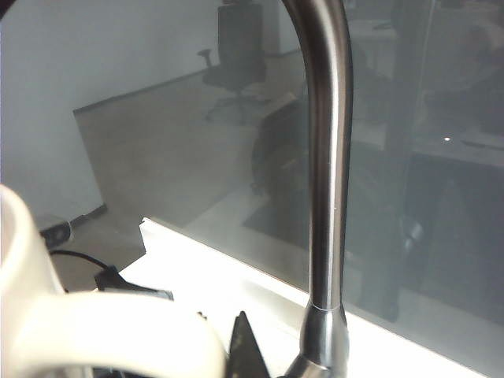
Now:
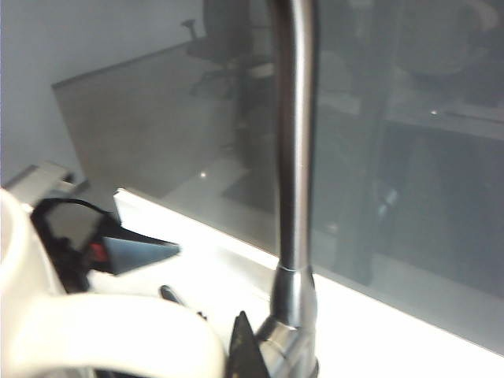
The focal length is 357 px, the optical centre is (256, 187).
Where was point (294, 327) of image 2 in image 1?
[326, 367]
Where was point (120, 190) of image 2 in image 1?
[145, 220]
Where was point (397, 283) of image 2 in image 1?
[427, 322]
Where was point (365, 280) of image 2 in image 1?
[392, 317]
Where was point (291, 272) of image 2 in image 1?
[324, 311]
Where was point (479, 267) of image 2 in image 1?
out of view
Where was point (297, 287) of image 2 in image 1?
[329, 327]
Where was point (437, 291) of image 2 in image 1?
[468, 331]
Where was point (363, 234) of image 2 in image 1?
[391, 271]
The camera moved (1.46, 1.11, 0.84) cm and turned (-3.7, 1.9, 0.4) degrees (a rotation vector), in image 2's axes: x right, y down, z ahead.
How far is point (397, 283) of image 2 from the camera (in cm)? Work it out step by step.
In image 1: (427, 322)
Lens distortion: small
With the camera's turn undone = (427, 322) rotated by (3.7, -1.9, -0.4) degrees = (410, 293)
Shift in x = 410 - 397 = 13 px
Pixels from centre = 410 - 256 = 154 px
Depth = (focal length * move right - pixels from centre * move ahead) / shift = (357 * 1.46 - 154 * 0.84) / 13 = (521.22 - 129.36) / 13 = 391.86 / 13 = 30.1 cm
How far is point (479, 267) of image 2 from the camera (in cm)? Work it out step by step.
In image 1: out of view, so can't triangulate
Estimated depth: about 25.9 cm
